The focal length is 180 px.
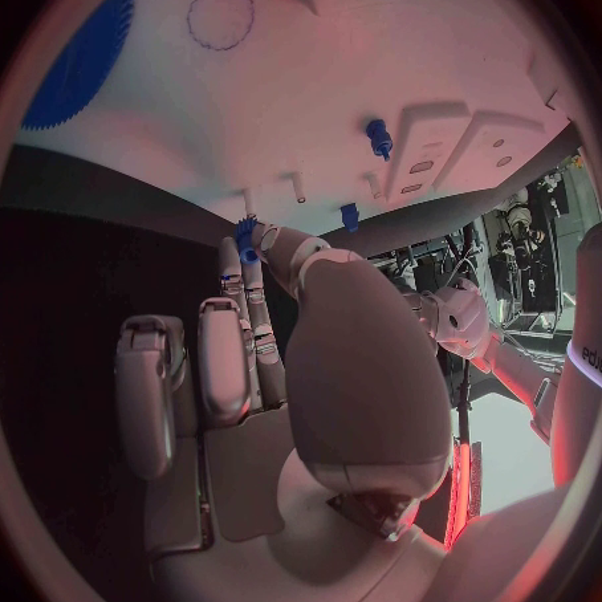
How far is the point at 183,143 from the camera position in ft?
0.232

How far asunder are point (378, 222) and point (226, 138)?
26.7cm

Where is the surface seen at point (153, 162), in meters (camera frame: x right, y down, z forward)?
(-0.086, -0.066, 0.070)

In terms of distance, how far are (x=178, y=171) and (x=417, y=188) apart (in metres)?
0.230

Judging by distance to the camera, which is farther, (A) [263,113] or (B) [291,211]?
(B) [291,211]

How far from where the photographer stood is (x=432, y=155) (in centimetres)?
11.1

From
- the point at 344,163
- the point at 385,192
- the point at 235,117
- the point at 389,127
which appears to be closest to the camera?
the point at 235,117

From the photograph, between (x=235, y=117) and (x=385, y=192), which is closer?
(x=235, y=117)

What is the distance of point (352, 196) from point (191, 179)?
0.159 meters

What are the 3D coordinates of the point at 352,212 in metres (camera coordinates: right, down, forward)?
(0.061, -0.083, 0.196)

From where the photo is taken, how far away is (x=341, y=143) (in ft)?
0.350

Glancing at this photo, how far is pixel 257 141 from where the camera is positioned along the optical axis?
0.295 feet

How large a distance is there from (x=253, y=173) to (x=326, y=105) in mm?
64

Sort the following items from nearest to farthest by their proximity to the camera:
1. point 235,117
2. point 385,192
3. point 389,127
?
1. point 235,117
2. point 389,127
3. point 385,192

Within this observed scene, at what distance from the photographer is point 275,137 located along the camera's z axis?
0.091m

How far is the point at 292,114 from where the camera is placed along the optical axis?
7.9 centimetres

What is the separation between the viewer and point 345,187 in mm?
164

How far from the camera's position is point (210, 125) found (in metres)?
0.069

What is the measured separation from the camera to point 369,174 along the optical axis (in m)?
0.148

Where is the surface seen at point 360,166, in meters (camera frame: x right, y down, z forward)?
(0.052, -0.094, 0.135)

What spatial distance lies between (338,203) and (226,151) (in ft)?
0.456

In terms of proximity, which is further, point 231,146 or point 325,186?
point 325,186

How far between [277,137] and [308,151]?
0.027 metres
